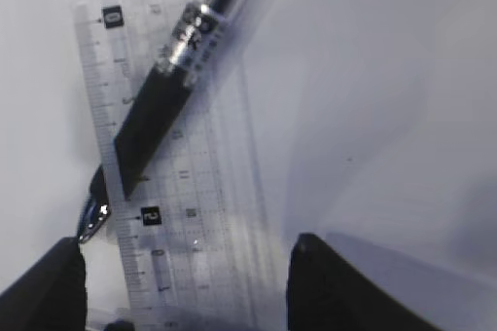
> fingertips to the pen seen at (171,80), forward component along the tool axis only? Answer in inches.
I'd say 0.5 in.
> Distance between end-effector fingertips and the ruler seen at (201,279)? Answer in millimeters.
Approximately 13 mm.
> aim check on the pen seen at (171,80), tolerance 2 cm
No
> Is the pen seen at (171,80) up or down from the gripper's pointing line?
The gripper should go up.
